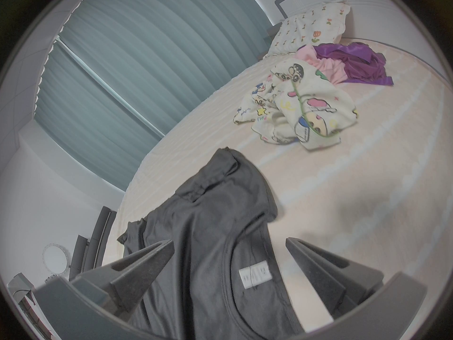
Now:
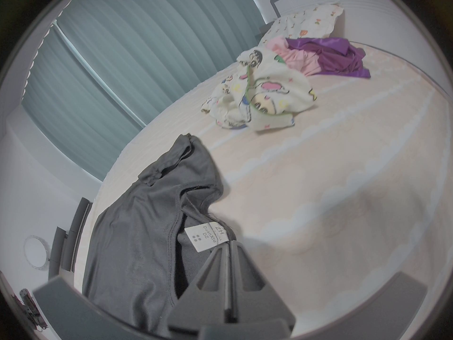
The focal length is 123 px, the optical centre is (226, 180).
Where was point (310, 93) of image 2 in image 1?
[354, 112]
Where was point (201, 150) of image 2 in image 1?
[249, 167]
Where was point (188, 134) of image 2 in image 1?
[227, 148]
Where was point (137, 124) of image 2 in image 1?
[155, 134]
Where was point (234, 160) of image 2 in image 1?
[290, 178]
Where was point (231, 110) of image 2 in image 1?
[278, 126]
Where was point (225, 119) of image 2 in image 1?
[273, 135]
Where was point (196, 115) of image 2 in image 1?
[226, 126]
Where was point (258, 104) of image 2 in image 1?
[311, 123]
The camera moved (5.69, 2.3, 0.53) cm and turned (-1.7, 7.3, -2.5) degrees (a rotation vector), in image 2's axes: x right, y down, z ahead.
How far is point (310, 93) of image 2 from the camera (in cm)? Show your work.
In image 1: (354, 112)
Lens distortion: too large to triangulate
Depth by eye ≈ 12.6 cm
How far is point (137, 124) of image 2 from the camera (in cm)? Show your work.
In image 1: (155, 134)
Lens distortion: too large to triangulate
Depth by eye ≈ 125.5 cm
